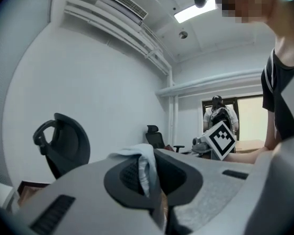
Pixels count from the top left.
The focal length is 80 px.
### Find the distance between the spot at x=115, y=87 and the camera. I need it in metres.
1.44 m.

### Find the distance between the spot at x=182, y=134 and the camera. I need it in metres.
2.15 m.

### Find the distance between the spot at x=221, y=132 and the camera. I need it in metres.
0.17 m.

### Find the distance between the spot at x=107, y=45 and the camera. I need it in metres.
1.26 m.

### Find the distance between the spot at x=88, y=89 and the camera. I need it in metres.
1.10 m.

### Find the distance between the spot at x=156, y=43 and the camera. I need it in metres.
1.61 m.

### distance from camera to the spot at x=168, y=90? I need it in metres.
2.03 m.

### How far apart, point to point, are the spot at x=182, y=134 and the spot at x=88, y=89? I need it in metres.
2.40 m.

